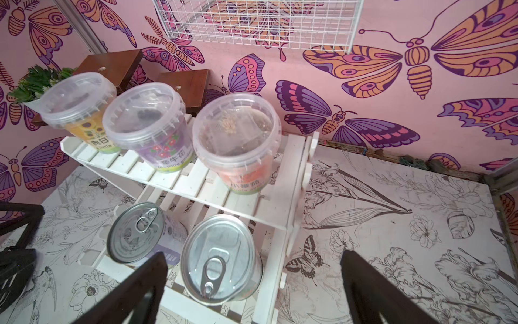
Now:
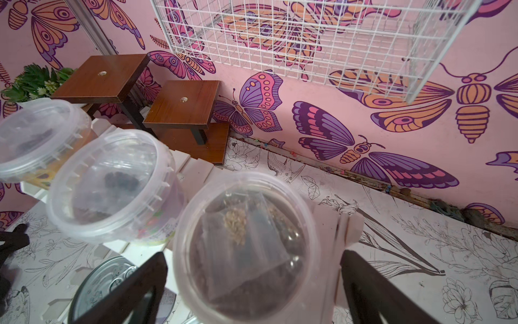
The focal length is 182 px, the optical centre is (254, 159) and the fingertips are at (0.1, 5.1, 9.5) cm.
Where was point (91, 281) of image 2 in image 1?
[120, 223]
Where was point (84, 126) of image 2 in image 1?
[111, 89]
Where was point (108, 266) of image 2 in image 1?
[132, 211]
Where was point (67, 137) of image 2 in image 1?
[102, 95]
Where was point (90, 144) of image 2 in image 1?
[122, 96]
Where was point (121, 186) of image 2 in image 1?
[149, 117]
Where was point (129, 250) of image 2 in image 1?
[154, 178]
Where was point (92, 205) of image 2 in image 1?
[131, 126]
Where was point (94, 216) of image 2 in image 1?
[134, 129]
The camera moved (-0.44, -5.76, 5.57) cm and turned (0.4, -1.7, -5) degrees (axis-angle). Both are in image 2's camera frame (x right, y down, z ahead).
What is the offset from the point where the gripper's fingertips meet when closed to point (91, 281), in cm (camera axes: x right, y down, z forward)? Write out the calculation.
In image 1: (120, 223)
Lens distortion: small
With the camera's turn undone = (120, 223) rotated by (-0.4, 1.7, 5) degrees = (123, 212)
Shift in y = 212 − 281 = -69 px
Pixels from centre = 212 − 159 = 53 px
Depth = (focal length × move down − pixels from centre × move ahead) / shift = (182 × (-5.76) − 53 × 5.57) / (-69) = (-1048.32 − 295.21) / (-69) = -1343.53 / (-69) = 19.5 cm
Right of the camera ≈ -17.5 cm
Down from the camera ≈ 12.3 cm
From the fingertips = (right, down, depth) − fingertips = (-17.5, 12.3, 19.5) − (0.1, 5.1, 9.5) = (-17.6, 7.2, 10.0) cm
Is that point where the fingertips would close? no
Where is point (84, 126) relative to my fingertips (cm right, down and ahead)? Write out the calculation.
In image 1: (111, 89)
Lens distortion: small, but non-square pixels can throw off triangulation
Depth by eye ≈ 14.7 cm
Right of the camera ≈ -13.8 cm
Down from the camera ≈ -2.4 cm
From the fingertips = (right, down, depth) − fingertips = (-13.8, -2.4, 14.7) − (0.1, 5.1, 9.5) = (-13.9, -7.5, 5.2) cm
Is that point where the fingertips would close? no
